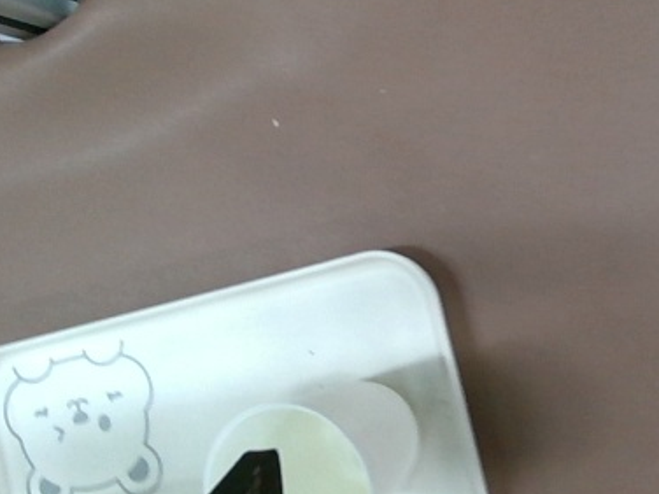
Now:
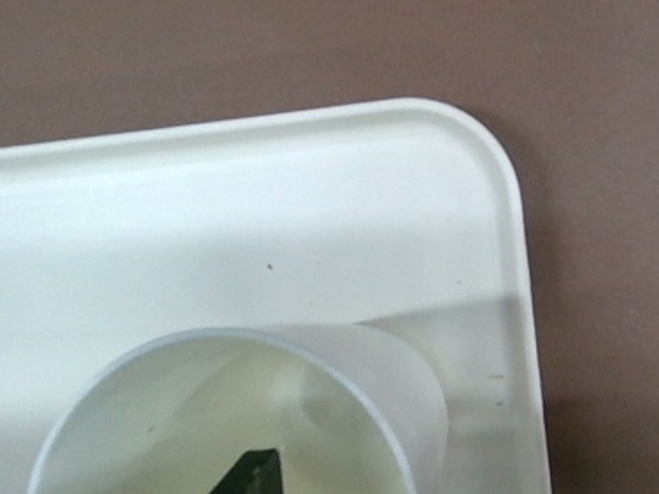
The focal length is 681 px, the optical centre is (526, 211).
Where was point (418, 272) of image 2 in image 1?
[390, 347]
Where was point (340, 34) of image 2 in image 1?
[329, 213]
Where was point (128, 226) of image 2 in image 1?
[231, 339]
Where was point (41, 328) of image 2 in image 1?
[194, 402]
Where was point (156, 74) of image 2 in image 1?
[233, 249]
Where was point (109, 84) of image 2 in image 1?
[209, 259]
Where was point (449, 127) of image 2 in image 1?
[394, 264]
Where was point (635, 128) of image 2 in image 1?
[502, 247]
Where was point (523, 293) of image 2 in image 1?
[447, 354]
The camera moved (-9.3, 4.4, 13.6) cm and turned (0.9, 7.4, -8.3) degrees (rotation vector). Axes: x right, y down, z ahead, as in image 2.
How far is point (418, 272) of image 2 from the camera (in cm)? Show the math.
In image 1: (390, 347)
Lens distortion: small
With the camera's turn undone = (390, 347) rotated by (-0.9, -7.4, 8.3) degrees = (275, 335)
Disparity in x = 275 - 418 = -143 px
Pixels from centre = 275 - 526 = -251 px
Depth = (focal length × move right - pixels from centre × move ahead) / disparity = (681 × (-9.3) - (-251) × 13.6) / (-143) = (-6333.3 - (-3413.6)) / (-143) = -2919.7 / (-143) = 20.4 cm
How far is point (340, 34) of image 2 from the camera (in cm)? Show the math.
In image 1: (329, 213)
Lens distortion: small
With the camera's turn undone = (329, 213) rotated by (-0.9, -7.4, 8.3) degrees = (231, 188)
Disparity in y = 188 - 34 = 154 px
Pixels from centre = 188 - 211 = -23 px
Depth = (focal length × move down - pixels from centre × move ahead) / disparity = (681 × 4.4 - (-23) × 13.6) / 154 = (2996.4 - (-312.8)) / 154 = 3309.2 / 154 = 21.5 cm
